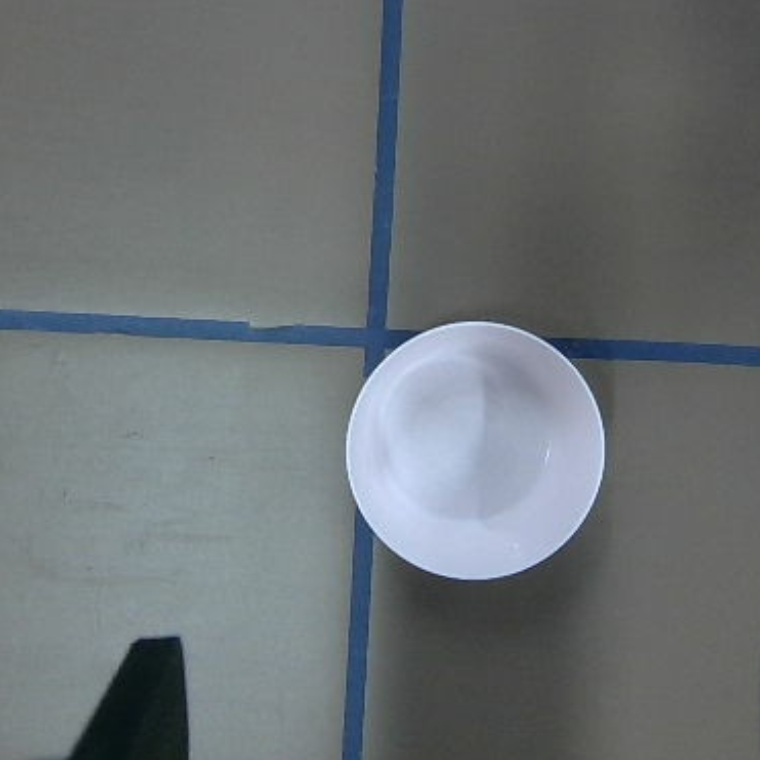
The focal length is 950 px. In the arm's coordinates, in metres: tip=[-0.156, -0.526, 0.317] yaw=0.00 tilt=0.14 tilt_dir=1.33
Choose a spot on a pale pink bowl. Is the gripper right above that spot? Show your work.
Pale pink bowl: pixel (476, 451)
Where the gripper would land: (404, 441)
Error right in the picture ≈ 0.036 m
Error up in the picture ≈ -0.006 m
Picture right, in the arm's axes = (cos(yaw), sin(yaw)) = (cos(0.00), sin(0.00)) = (1.000, 0.000)
Picture up, in the arm's axes = (-sin(yaw), cos(yaw)) = (0.000, 1.000)
Move = error right · picture right + error up · picture up = 0.036 · (1.000, 0.000) + (-0.006) · (0.000, 1.000) = (0.036, -0.006) m
Target = tip + move = (-0.156, -0.526) + (0.036, -0.006) = (-0.120, -0.532) m
Distance to move = √(0.036² + (-0.006)²) = 0.036 m
Lined up (within 0.02 m)? 0.036 ≥ 0.02, so no
